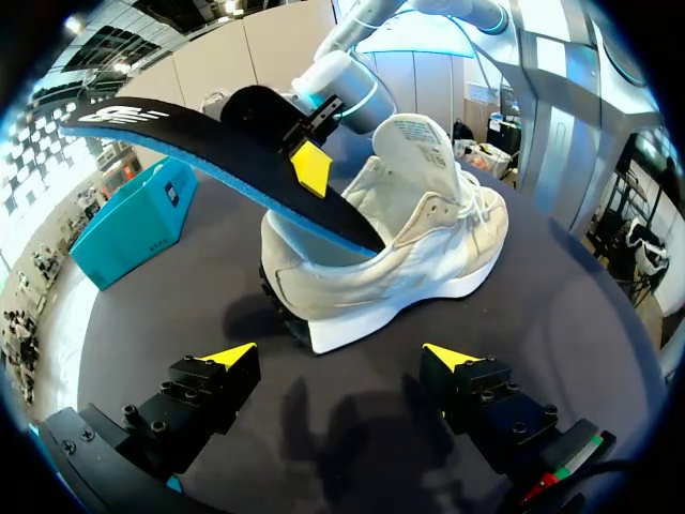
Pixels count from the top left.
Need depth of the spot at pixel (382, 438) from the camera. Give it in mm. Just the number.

134

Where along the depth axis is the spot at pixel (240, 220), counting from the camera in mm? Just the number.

377

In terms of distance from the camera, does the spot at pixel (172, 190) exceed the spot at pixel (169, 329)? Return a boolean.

true

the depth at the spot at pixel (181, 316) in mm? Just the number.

243

